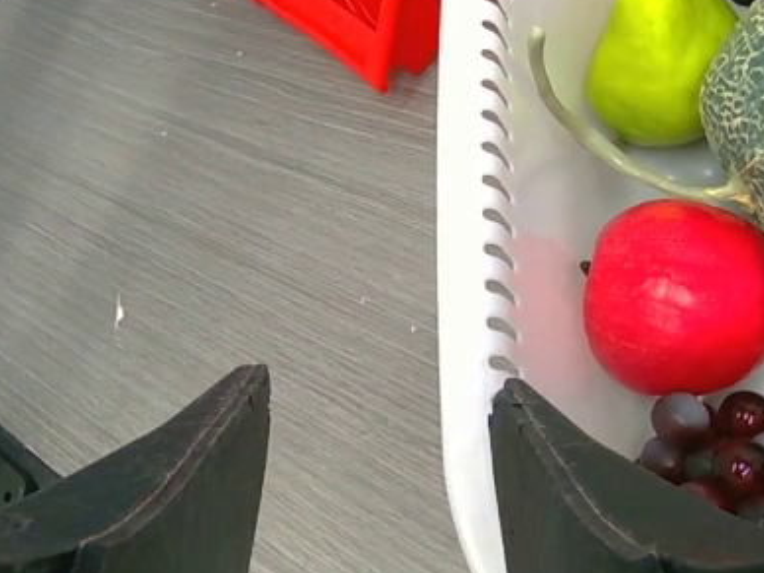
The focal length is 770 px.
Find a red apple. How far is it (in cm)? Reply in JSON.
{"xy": [678, 290], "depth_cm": 27.0}
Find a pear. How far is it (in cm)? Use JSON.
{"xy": [670, 24], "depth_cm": 30.3}
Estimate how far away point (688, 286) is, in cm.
26.9
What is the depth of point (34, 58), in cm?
59.4
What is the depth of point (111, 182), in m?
0.516
